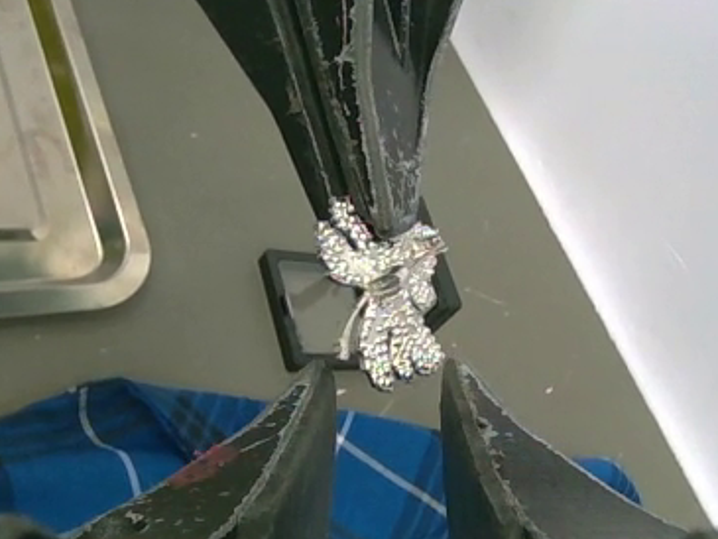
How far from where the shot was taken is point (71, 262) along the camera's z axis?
1.175 ft

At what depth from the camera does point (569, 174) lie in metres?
0.673

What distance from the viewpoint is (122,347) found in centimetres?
35.5

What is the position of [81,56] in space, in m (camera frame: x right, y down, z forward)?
(-0.146, -0.112, 0.416)

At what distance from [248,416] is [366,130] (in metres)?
0.250

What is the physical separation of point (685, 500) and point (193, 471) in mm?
572

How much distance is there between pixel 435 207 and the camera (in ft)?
1.854

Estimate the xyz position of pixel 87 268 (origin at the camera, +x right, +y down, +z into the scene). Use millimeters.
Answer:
(-125, 0, 363)

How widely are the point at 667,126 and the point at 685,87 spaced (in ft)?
0.108

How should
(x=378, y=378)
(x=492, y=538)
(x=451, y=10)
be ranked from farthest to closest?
1. (x=451, y=10)
2. (x=378, y=378)
3. (x=492, y=538)

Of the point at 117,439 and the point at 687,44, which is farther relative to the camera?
the point at 687,44

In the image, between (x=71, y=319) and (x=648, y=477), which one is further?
(x=648, y=477)

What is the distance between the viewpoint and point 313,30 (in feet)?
0.434

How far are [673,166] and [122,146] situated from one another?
0.426 metres

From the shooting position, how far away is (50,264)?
352 mm

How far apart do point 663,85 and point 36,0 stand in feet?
1.505

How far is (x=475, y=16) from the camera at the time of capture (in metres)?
0.730

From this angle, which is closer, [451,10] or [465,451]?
[465,451]

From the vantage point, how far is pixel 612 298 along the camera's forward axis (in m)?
0.647

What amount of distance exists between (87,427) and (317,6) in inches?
9.40

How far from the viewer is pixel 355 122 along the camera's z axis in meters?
0.132

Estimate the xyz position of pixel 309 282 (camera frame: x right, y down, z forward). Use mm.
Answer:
(-27, 7, 440)

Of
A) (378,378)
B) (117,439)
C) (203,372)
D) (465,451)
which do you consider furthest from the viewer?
(203,372)
